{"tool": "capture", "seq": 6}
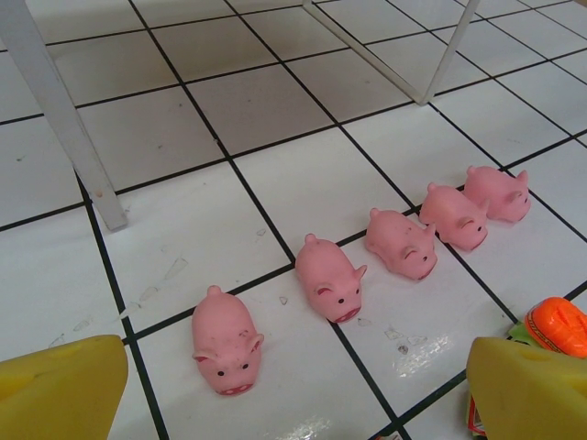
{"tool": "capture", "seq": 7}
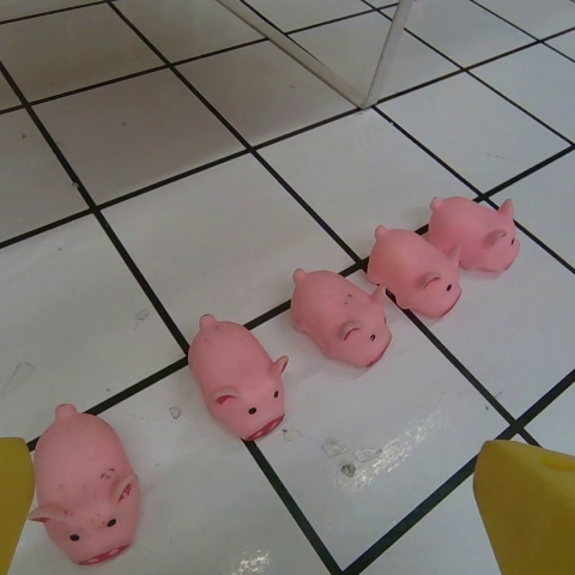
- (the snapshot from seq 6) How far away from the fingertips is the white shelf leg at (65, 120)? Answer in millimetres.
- About 144mm.
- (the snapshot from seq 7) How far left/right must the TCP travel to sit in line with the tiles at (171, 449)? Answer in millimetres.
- Left by 31mm.
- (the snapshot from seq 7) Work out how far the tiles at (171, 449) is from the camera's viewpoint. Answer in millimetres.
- About 182mm.
